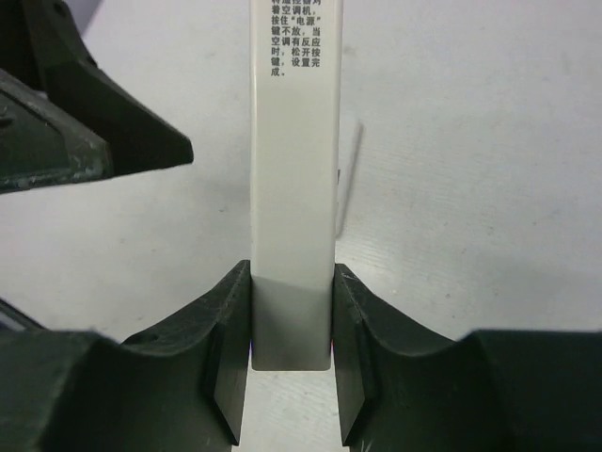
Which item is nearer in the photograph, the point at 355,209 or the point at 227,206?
the point at 355,209

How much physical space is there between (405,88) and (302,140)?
31.9 cm

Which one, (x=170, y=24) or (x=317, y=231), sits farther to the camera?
(x=170, y=24)

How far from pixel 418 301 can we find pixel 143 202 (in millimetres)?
347

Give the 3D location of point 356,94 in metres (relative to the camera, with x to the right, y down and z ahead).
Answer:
(0.064, -0.143, 0.407)

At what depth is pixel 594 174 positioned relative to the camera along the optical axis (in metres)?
0.306

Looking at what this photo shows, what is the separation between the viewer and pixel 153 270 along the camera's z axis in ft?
1.417

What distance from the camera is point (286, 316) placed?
4.99 inches

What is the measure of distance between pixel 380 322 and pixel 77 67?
0.190 m

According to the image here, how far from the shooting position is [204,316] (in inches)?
3.51

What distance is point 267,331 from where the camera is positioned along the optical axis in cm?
12.8

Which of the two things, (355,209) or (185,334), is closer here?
(185,334)

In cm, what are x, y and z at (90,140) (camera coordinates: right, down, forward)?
(-6.9, -2.8, 12.2)

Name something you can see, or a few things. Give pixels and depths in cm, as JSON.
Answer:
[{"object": "remote", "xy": [292, 188], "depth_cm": 11.7}]

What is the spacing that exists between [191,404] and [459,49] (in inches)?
16.75

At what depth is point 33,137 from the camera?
12.2cm

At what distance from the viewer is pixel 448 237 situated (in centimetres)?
33.2

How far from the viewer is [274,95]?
0.112 metres
